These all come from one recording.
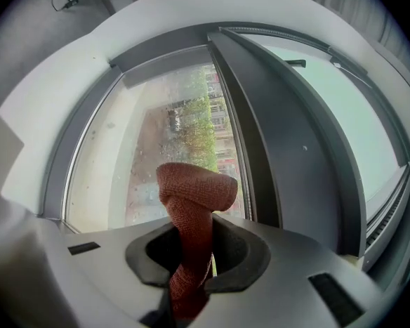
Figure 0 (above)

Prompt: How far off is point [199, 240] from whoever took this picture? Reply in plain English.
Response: The camera is separated from point [199, 240] by 0.076 m.

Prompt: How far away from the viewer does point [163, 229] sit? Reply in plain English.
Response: The estimated depth of point [163, 229] from the camera is 0.069 m.

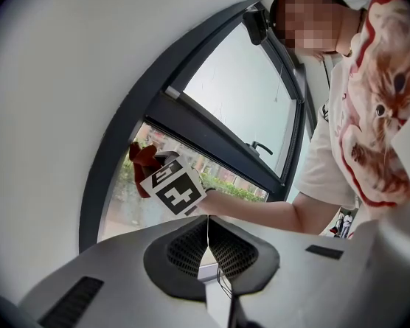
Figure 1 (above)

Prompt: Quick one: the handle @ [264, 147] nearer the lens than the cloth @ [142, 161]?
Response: No

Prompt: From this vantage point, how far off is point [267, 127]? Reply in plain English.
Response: The depth of point [267, 127] is 0.565 m.

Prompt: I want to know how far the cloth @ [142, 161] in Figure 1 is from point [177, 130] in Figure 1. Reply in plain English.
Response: The distance from the cloth @ [142, 161] in Figure 1 to point [177, 130] in Figure 1 is 0.110 m.

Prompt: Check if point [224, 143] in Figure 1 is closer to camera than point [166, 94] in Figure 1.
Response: No

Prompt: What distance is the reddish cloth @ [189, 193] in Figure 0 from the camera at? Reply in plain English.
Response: The z-distance from the camera to the reddish cloth @ [189, 193] in Figure 0 is 0.073 m.

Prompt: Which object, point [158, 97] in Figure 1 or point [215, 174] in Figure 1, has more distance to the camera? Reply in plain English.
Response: Of point [158, 97] in Figure 1 and point [215, 174] in Figure 1, the camera is farther from point [215, 174] in Figure 1.

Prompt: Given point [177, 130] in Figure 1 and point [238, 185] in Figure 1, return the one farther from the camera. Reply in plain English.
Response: Measured from the camera, the farther of point [177, 130] in Figure 1 and point [238, 185] in Figure 1 is point [238, 185] in Figure 1.

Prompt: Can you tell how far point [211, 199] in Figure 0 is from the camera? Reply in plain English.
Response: The scene depth at point [211, 199] in Figure 0 is 0.075 m.

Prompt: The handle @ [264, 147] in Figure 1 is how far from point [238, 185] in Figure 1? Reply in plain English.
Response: Measured point to point, point [238, 185] in Figure 1 and the handle @ [264, 147] in Figure 1 are 0.229 m apart.

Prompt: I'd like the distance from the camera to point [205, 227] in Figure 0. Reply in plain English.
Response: The distance between the camera and point [205, 227] in Figure 0 comes out to 0.076 m.

